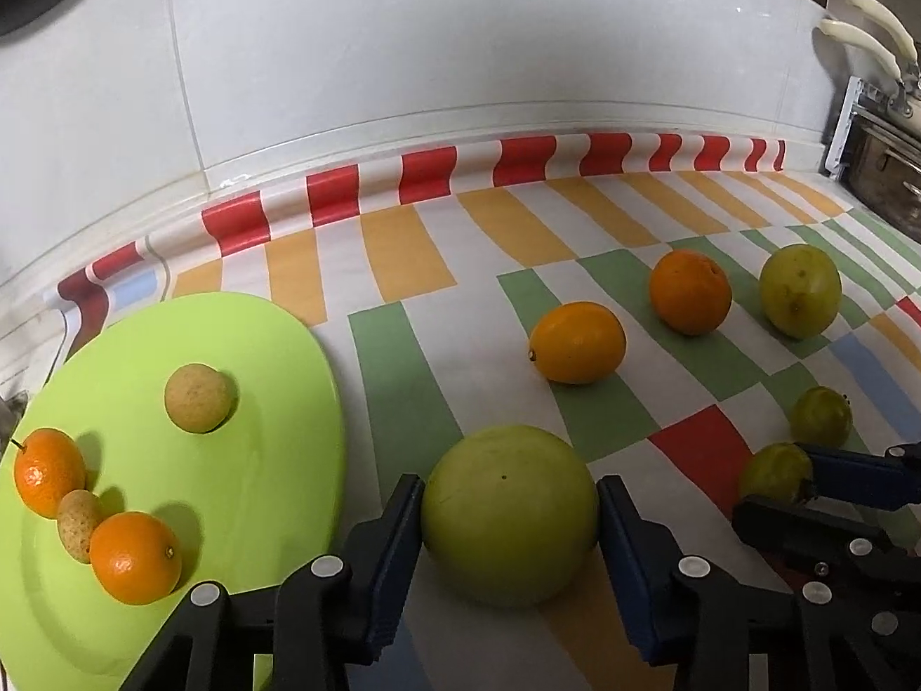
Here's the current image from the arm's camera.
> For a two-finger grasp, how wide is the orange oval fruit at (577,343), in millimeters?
39 mm
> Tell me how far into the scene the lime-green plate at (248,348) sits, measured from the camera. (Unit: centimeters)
16.3 cm
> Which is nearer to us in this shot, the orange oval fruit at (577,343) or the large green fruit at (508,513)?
the large green fruit
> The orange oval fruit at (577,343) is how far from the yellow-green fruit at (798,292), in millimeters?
119 mm
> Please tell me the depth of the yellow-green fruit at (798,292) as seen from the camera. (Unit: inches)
6.8 in
